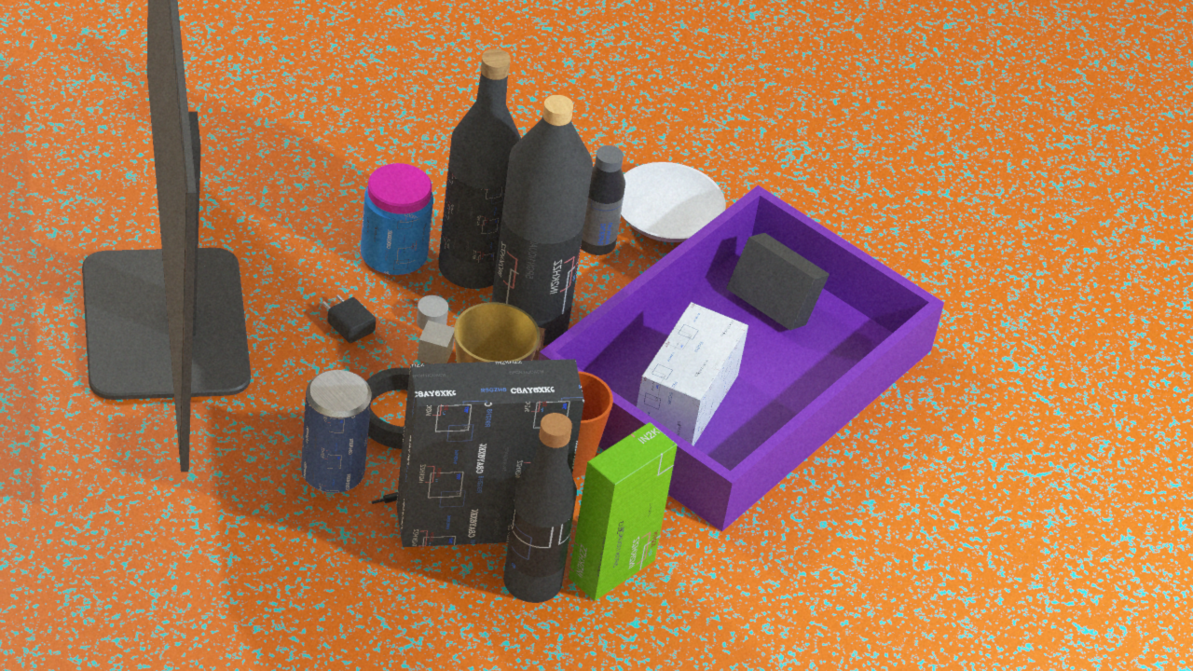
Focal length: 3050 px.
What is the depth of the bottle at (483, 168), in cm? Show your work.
Physical span ≈ 6.4 cm
Edges: (448, 162), (506, 173)
Span in pixels = √((506 - 448)² + (173 - 162)²) = 59 px
Distance = focal length · physical span / span in pixels = 3050 · 6.4 / 59 = 330.8 cm
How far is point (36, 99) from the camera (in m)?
3.510
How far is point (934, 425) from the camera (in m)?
3.301
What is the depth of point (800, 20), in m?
3.771
